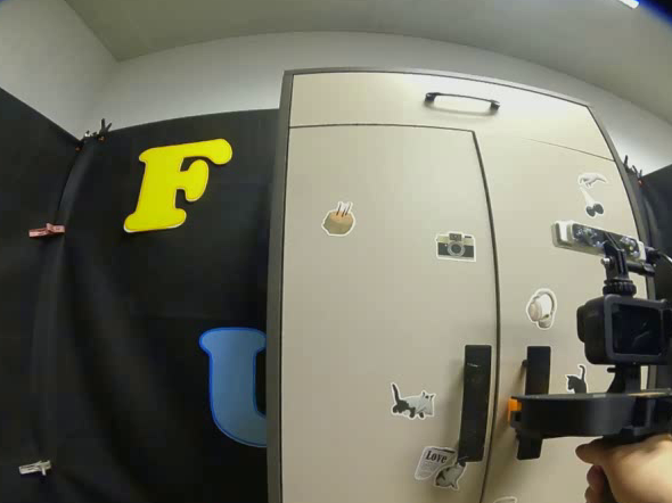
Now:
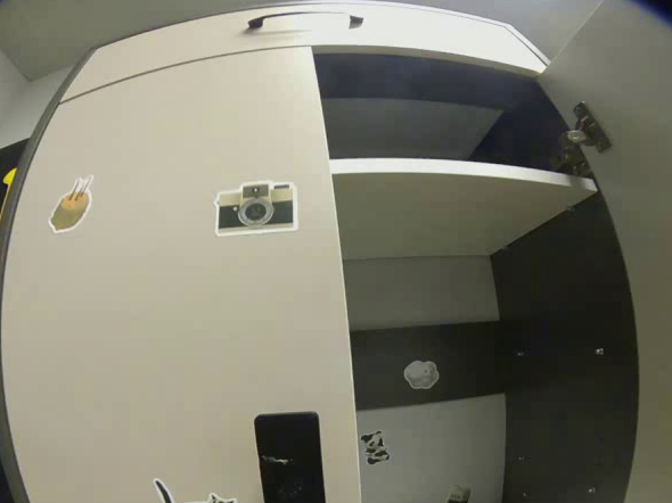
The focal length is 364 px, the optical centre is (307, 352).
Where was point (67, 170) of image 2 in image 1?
[328, 193]
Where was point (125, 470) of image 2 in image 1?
[373, 378]
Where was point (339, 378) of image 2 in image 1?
[490, 334]
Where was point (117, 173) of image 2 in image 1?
[371, 206]
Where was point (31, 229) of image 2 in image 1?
[304, 230]
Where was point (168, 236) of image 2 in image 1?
[410, 253]
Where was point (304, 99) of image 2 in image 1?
[474, 175]
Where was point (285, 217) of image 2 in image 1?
[470, 254]
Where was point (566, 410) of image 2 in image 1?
hidden
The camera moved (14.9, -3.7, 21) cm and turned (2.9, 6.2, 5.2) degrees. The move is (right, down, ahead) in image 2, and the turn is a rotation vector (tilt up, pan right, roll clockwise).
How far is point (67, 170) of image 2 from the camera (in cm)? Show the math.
In image 1: (328, 193)
Lens distortion: too large to triangulate
Estimated depth ≈ 20.5 cm
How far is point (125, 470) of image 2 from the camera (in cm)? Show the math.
In image 1: (373, 378)
Lens distortion: too large to triangulate
Estimated depth ≈ 20.0 cm
